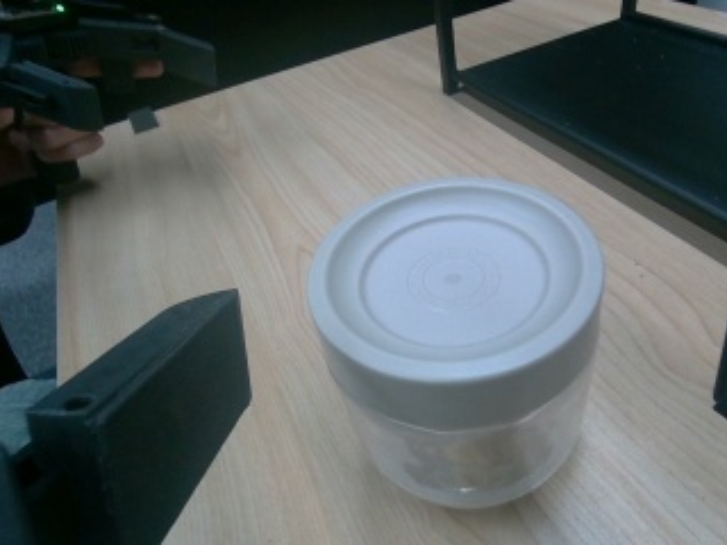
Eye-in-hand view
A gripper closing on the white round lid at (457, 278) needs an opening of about 7.1 cm.
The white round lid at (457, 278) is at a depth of 13.6 cm.
